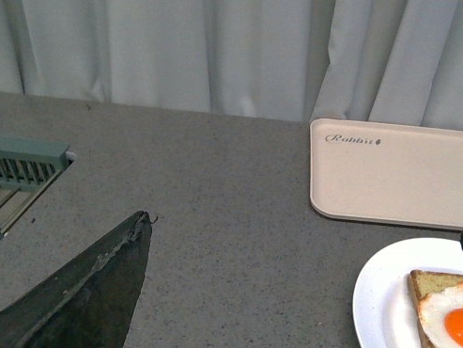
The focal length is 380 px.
- the plate at [387, 302] left/right from fingers: Right: 113 mm
- jaw tips to the plate at [387, 302] forward along the approach axis: 178 mm
- up-down alignment to the plate at [387, 302], tool frame: Down: 256 mm
